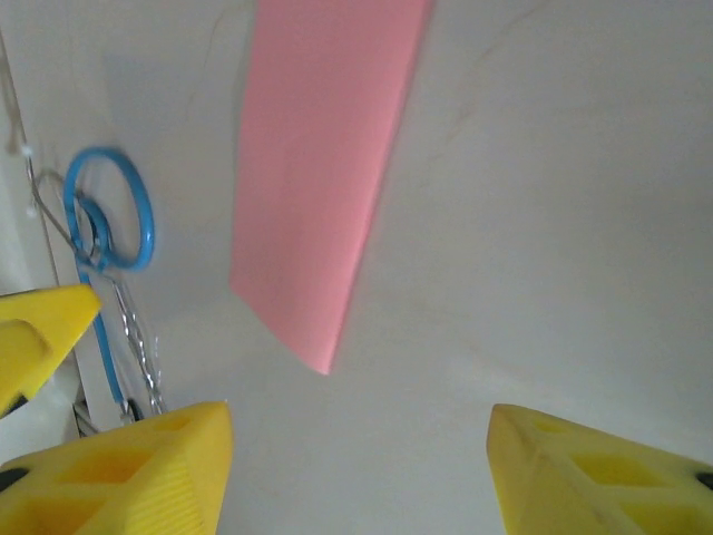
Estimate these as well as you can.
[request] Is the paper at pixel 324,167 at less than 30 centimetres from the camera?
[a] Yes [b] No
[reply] [a] Yes
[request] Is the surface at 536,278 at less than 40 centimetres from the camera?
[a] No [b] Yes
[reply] [b] Yes
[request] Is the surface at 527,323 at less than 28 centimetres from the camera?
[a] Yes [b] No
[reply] [a] Yes
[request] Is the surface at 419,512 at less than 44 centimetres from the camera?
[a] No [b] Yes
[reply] [b] Yes
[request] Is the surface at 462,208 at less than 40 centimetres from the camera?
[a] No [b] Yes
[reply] [b] Yes
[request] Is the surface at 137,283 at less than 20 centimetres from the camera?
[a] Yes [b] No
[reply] [b] No
